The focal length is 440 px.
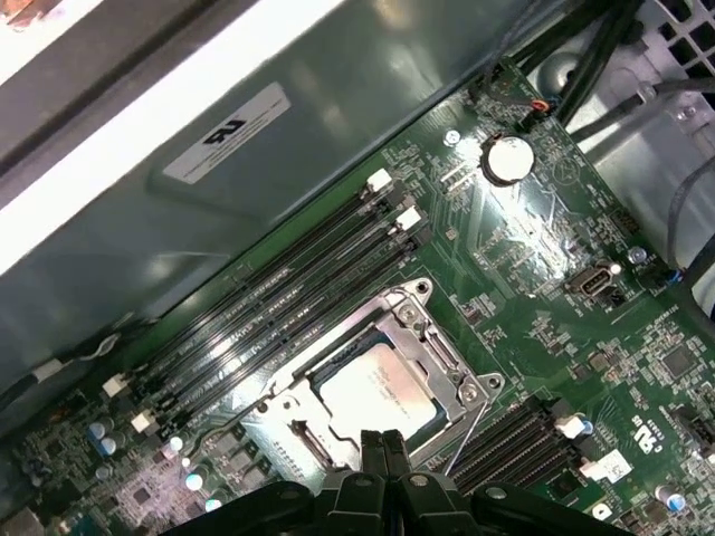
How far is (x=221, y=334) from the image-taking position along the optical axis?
207mm

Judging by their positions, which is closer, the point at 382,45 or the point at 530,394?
the point at 382,45

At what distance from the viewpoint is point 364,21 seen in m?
0.090

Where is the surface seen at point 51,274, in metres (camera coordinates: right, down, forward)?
(-0.070, 0.000, 0.100)

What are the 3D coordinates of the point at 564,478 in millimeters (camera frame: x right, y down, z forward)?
(92, 91, 194)

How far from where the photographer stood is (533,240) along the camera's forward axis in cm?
20.3

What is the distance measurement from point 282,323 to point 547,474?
0.462ft

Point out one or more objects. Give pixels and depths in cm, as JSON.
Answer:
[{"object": "thin metal locking lever", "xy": [468, 434], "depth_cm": 20.5}, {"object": "silvery cpu cover", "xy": [434, 350], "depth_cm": 20.0}]

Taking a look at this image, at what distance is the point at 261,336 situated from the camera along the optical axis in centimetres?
20.6

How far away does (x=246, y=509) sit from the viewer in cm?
9.2

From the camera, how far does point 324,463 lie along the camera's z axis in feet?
0.670

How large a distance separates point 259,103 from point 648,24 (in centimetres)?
20.9

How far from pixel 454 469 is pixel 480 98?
0.564 ft

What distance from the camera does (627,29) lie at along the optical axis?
211mm

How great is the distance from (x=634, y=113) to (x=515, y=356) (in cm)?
13.3

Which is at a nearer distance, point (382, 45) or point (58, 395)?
point (382, 45)

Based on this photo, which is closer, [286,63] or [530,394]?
[286,63]

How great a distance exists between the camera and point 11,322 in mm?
109
